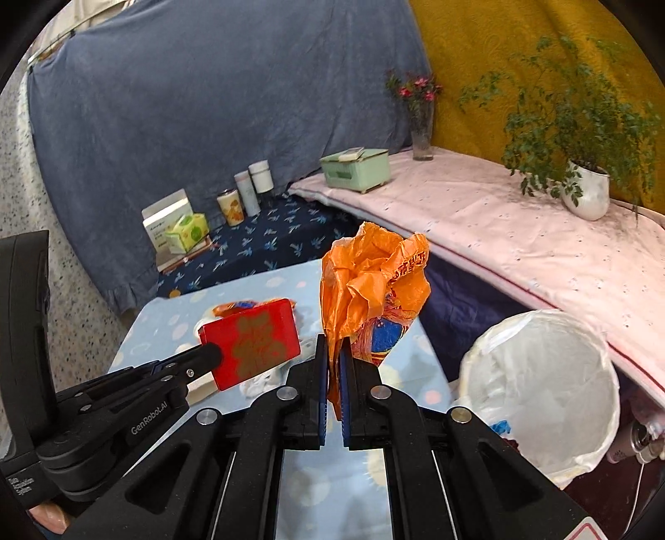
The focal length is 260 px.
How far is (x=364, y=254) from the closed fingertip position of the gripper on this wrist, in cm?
5.2

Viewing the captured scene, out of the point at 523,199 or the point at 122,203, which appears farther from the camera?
the point at 122,203

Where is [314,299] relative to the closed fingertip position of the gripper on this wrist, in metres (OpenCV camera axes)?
(-0.035, -0.001, 0.328)

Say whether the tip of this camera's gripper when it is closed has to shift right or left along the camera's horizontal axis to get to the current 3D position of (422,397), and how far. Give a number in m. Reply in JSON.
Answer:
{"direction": "right", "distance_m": 0.102}

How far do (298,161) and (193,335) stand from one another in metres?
0.863

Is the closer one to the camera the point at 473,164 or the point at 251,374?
the point at 251,374

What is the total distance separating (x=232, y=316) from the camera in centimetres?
18.5

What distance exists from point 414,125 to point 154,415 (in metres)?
1.225

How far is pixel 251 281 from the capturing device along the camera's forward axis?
0.552 metres

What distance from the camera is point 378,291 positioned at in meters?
0.118

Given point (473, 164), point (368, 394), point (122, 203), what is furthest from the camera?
point (473, 164)

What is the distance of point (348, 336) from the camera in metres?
0.112

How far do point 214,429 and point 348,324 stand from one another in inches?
2.87

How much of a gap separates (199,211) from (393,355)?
3.167 feet

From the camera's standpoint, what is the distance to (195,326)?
1.513ft

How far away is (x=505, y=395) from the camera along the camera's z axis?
0.374 m

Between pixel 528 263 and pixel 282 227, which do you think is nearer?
pixel 528 263

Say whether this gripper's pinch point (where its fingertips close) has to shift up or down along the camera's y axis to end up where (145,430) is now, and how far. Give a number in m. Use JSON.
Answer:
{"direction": "down", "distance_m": 0.021}

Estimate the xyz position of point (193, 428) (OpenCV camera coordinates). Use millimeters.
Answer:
(-41, 43, 57)

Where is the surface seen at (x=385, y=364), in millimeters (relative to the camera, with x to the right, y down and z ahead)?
(66, 110, 320)

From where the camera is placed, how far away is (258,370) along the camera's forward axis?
7.88 inches

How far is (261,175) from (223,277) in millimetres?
492

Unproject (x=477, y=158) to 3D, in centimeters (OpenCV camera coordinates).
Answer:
(63.6, -53.6, 92.7)

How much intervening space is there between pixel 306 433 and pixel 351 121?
3.971 feet

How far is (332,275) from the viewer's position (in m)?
0.127

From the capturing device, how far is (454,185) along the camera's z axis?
694 mm

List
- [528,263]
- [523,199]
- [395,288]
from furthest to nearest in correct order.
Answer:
1. [523,199]
2. [528,263]
3. [395,288]
